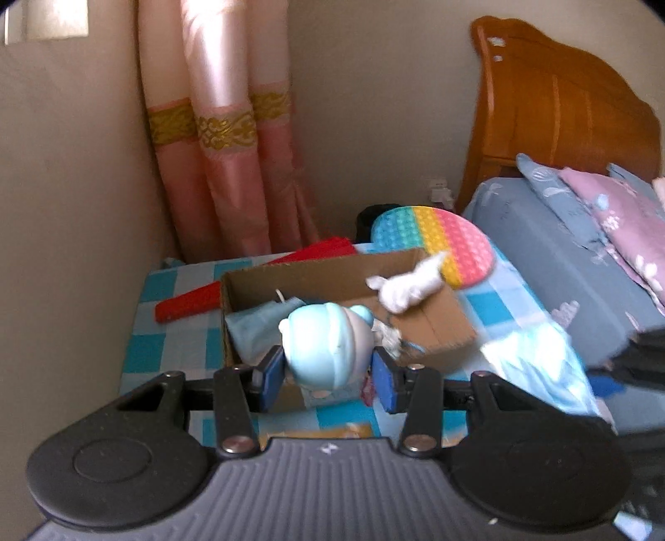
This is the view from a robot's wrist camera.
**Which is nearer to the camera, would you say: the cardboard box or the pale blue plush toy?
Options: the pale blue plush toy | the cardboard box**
the pale blue plush toy

